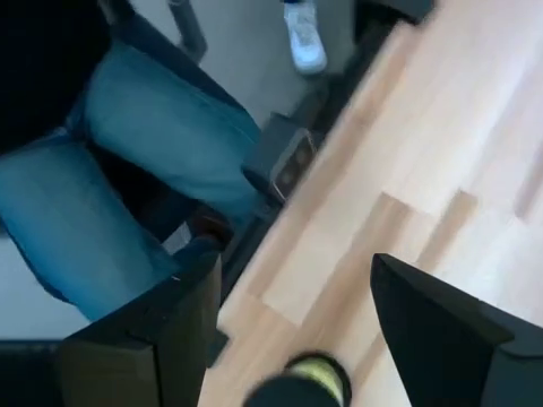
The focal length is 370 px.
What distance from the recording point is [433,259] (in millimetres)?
241

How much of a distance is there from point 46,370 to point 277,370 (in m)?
0.23

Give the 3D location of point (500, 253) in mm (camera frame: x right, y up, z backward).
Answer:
(145, -32, -234)

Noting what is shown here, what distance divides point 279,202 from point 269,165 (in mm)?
46

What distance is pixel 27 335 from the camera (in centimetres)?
119.5

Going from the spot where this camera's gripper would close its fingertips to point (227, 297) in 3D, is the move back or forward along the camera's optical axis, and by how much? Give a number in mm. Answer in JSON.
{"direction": "forward", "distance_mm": 153}

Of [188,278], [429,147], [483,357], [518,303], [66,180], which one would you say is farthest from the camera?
[66,180]

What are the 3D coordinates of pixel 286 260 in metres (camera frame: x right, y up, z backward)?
(0.011, -0.040, -0.261)

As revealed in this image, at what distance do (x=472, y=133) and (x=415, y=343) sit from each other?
0.22 m

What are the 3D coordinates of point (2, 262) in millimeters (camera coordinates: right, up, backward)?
(-973, -215, -1296)

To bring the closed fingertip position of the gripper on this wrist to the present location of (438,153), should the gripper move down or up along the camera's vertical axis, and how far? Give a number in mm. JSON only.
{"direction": "up", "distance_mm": 55}

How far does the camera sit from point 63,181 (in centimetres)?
40.4

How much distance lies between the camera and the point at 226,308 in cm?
26.1

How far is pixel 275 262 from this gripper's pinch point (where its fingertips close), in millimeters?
155

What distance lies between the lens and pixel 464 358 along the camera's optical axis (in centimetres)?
6.5

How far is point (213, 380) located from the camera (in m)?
0.25

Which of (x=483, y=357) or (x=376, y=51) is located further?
(x=376, y=51)

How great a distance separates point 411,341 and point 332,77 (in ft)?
0.81

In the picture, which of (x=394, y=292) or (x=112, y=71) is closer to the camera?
(x=394, y=292)

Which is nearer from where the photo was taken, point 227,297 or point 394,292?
point 394,292

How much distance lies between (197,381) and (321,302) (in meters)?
0.17

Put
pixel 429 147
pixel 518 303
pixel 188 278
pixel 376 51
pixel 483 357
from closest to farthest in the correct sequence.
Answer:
pixel 483 357, pixel 188 278, pixel 518 303, pixel 429 147, pixel 376 51

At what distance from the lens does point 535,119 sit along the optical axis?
0.826 ft

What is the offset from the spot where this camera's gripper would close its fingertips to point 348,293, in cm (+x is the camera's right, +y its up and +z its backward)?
(4.4, -4.1, -13.7)

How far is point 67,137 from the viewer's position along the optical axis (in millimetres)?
422

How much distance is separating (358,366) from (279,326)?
56 millimetres

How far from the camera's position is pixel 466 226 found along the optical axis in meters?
0.24
